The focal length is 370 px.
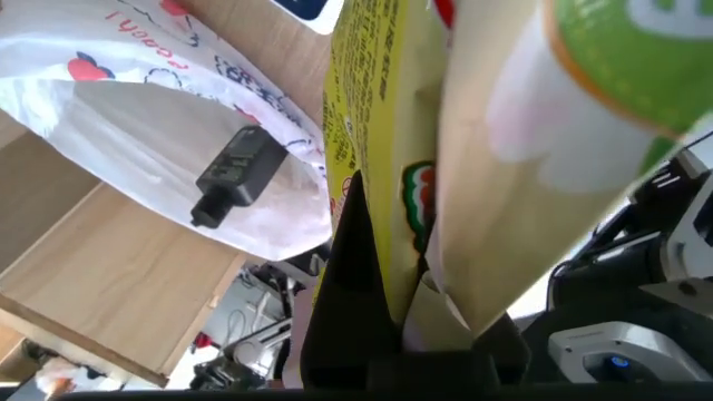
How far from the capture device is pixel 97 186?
64.3 cm

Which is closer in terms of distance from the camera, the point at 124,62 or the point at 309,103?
the point at 124,62

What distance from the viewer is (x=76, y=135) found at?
0.39 meters

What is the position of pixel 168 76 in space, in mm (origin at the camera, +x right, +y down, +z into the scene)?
(-157, -104, 307)

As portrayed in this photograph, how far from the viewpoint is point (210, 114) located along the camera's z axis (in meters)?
0.45

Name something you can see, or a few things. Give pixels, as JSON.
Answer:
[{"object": "snack pouch", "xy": [446, 168]}]

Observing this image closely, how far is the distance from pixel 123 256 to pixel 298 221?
396 millimetres

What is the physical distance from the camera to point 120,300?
2.043ft

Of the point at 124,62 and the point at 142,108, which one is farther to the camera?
the point at 142,108

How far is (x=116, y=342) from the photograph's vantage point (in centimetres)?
60.1

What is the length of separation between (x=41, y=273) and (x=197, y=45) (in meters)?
0.50

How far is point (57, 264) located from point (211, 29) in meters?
0.50

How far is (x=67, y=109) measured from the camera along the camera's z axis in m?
0.38

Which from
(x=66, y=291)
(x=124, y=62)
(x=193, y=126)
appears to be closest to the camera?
(x=124, y=62)

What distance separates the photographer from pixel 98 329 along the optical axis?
0.59 metres

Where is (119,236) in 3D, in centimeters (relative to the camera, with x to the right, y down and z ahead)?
(-42.4, 6.8, 65.4)

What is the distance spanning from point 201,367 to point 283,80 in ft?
6.02

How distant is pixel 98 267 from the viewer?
0.62 meters
